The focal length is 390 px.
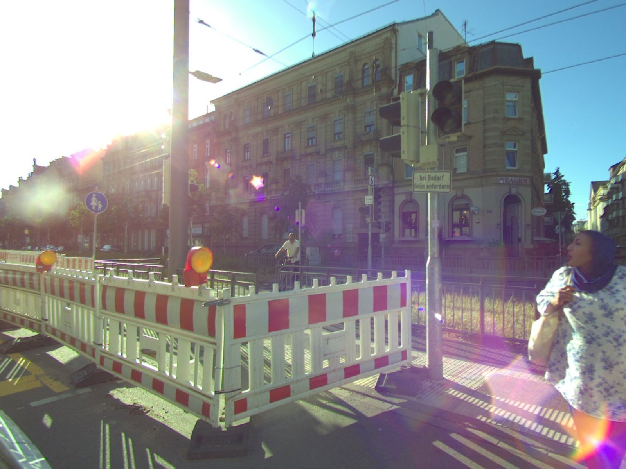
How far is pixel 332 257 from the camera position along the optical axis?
3595 centimetres

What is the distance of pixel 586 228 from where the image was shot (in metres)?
2.37

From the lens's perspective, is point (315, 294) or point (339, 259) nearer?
point (315, 294)

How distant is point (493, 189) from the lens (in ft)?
86.9

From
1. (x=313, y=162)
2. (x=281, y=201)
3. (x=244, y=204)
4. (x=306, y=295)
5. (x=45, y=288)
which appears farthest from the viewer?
(x=244, y=204)

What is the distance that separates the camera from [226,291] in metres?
11.9

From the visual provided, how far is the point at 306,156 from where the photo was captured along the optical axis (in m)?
38.2

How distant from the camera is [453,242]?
28456mm

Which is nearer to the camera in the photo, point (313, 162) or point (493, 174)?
point (493, 174)

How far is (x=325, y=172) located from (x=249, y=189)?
11207mm

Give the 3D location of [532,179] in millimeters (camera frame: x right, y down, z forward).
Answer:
(15623, -3820, 27674)

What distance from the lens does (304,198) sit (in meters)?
32.4

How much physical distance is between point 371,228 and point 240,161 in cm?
1983

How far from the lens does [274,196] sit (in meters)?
40.3

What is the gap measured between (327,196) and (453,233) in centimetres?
1224

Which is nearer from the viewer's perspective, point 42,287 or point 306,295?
point 42,287

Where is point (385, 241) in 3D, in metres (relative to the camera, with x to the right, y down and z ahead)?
(5.96, 0.56, 31.98)

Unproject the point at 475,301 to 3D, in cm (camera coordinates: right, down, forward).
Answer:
(391, 156, 940)

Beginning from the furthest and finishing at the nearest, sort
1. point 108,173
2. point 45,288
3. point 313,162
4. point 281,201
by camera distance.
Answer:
point 108,173, point 313,162, point 281,201, point 45,288

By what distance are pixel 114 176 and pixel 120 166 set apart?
2.47m

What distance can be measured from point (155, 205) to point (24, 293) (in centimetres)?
5617

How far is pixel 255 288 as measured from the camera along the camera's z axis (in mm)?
12892

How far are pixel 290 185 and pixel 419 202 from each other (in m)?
14.4
